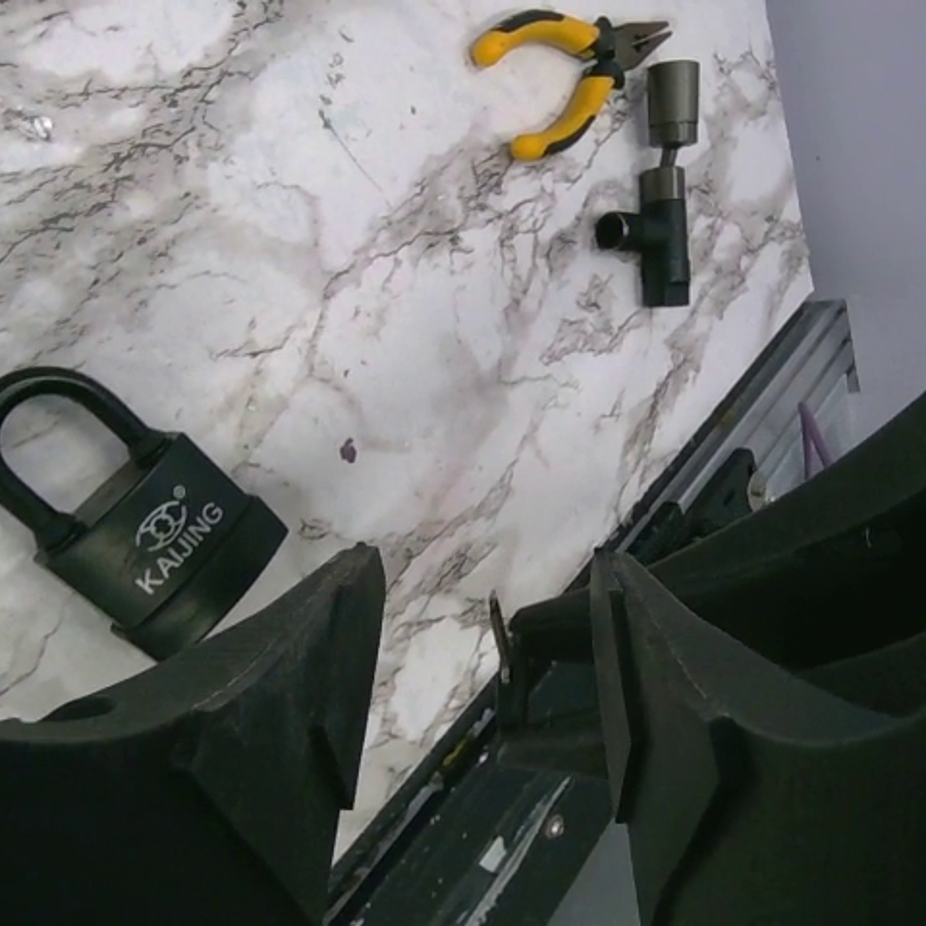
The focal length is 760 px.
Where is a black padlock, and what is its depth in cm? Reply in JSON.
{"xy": [168, 544], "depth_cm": 21.8}
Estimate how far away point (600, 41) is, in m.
0.370
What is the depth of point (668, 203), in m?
0.414
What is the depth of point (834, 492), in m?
0.164
